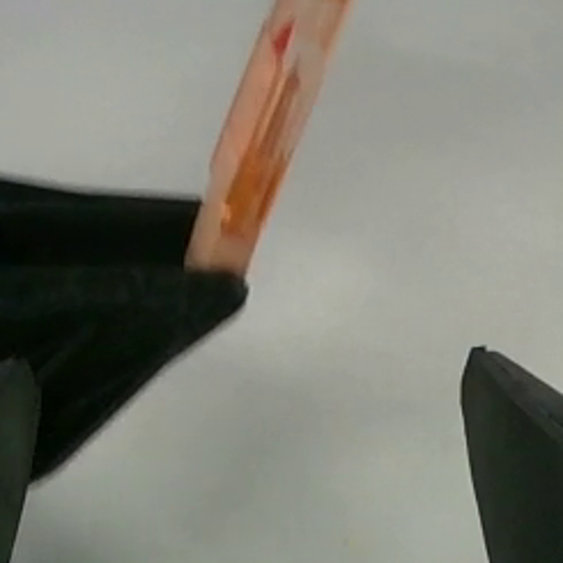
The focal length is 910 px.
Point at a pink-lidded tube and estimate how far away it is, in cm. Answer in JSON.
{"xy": [279, 90], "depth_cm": 19.2}
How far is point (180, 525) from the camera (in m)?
0.449
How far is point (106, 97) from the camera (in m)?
0.567
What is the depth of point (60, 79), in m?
0.614
